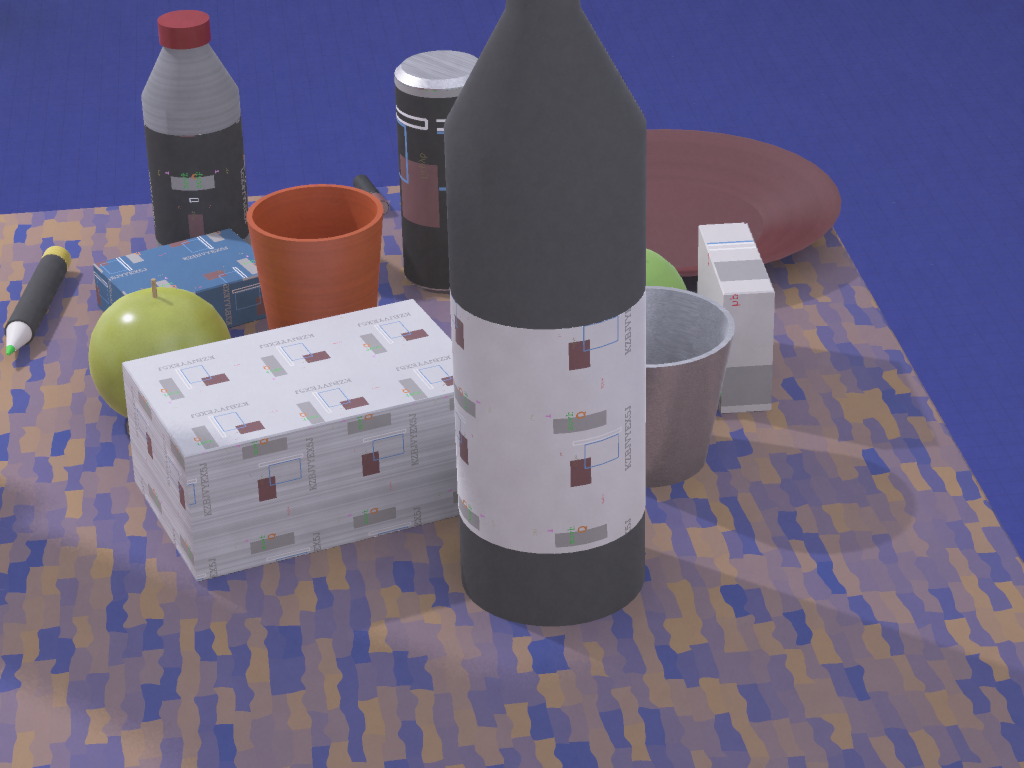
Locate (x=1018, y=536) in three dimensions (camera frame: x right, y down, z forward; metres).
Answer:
(0.591, 0.178, 2.900)

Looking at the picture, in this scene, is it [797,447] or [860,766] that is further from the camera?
[797,447]

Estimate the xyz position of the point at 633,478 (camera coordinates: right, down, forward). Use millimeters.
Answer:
(56, 43, 1137)

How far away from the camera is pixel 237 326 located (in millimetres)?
1425

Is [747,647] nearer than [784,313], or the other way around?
[747,647]

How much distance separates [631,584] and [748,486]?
0.396ft

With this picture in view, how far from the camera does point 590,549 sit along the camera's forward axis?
113.5 cm

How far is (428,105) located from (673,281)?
0.585 feet

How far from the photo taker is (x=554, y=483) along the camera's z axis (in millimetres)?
1114

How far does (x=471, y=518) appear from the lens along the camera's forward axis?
1.147 m

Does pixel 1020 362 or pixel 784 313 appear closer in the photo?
pixel 784 313

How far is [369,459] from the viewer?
1.201m

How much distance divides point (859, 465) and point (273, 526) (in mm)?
304

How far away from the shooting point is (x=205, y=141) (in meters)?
1.446

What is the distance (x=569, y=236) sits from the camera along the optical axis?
105.7cm

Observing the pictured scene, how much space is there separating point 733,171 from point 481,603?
49.9 cm

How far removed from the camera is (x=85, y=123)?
4.062 m
